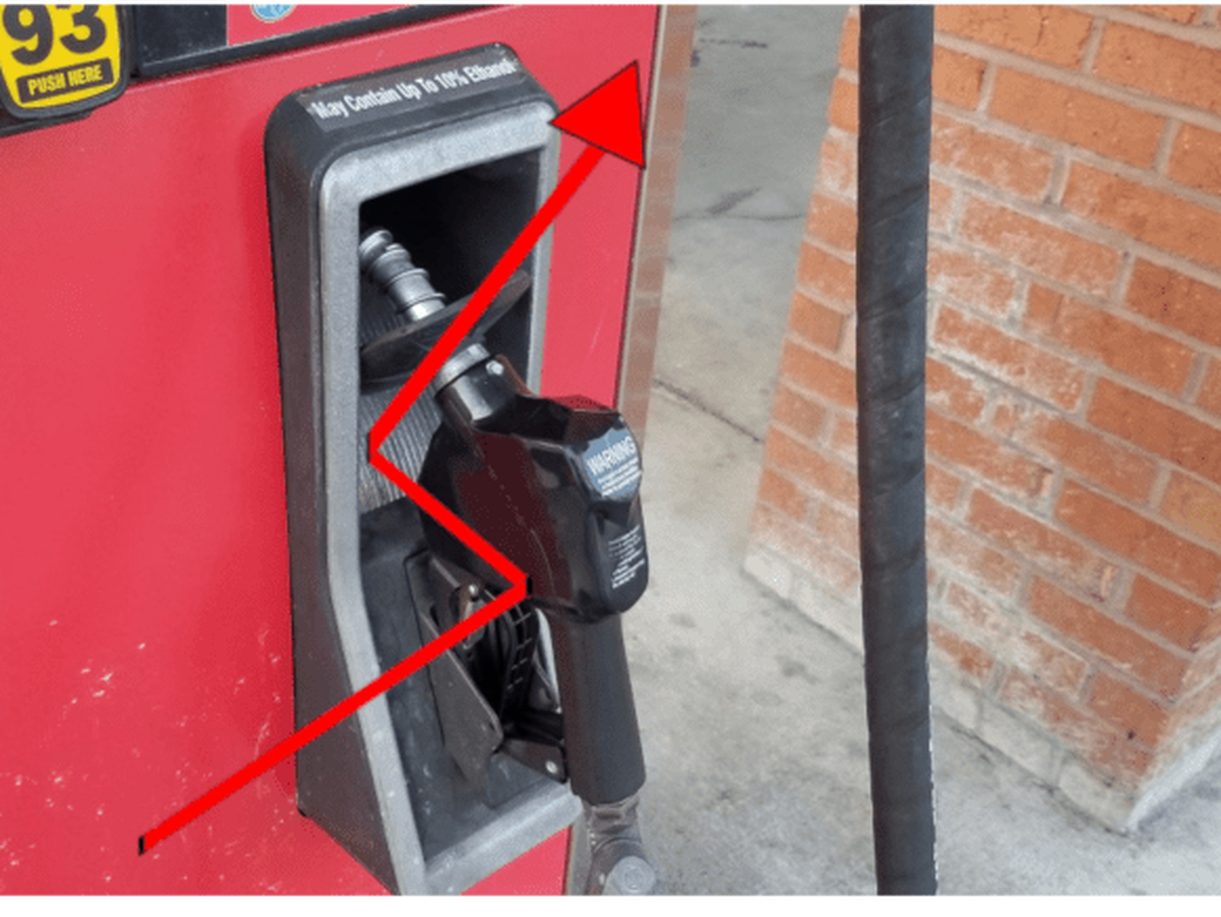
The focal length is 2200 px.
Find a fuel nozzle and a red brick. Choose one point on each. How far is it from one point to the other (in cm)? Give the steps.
Fuel nozzle: at (542, 531), depth ≈ 126.4 cm
Red brick: at (1077, 118), depth ≈ 213.7 cm
Offset in the image plane ≈ 68.3 cm
Depth offset = 213.7 - 126.4 = 87.3 cm
Total distance = √(offset in the image plane² + depth offset²) = √(68.3² + 87.3²) = 110.8 cm
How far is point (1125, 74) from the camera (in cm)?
207.6
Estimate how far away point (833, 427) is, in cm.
261.9
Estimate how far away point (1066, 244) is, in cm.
219.3
